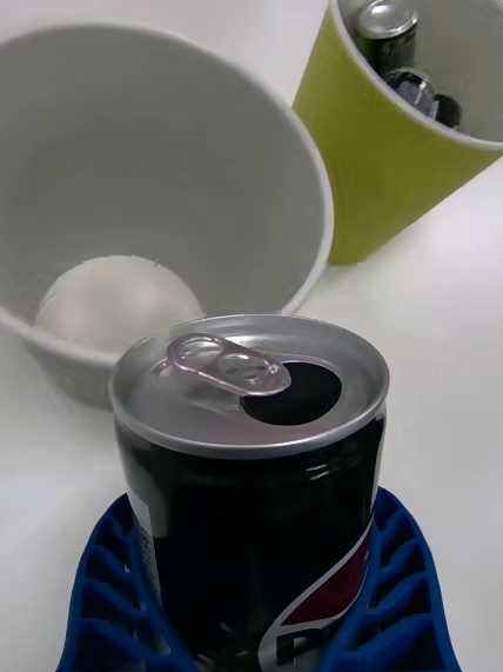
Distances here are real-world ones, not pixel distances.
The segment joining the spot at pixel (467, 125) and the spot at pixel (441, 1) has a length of 11.0 cm.
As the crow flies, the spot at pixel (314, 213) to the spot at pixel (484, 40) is 30.9 cm.
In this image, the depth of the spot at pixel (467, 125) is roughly 44.0 cm.
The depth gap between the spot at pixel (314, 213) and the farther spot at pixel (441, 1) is 14.9 cm.
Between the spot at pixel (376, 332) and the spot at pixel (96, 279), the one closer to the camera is the spot at pixel (96, 279).
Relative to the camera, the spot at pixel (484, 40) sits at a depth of 41.9 cm.
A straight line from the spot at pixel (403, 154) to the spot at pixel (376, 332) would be 21.6 cm long.
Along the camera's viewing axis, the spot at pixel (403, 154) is 34.3 cm out.
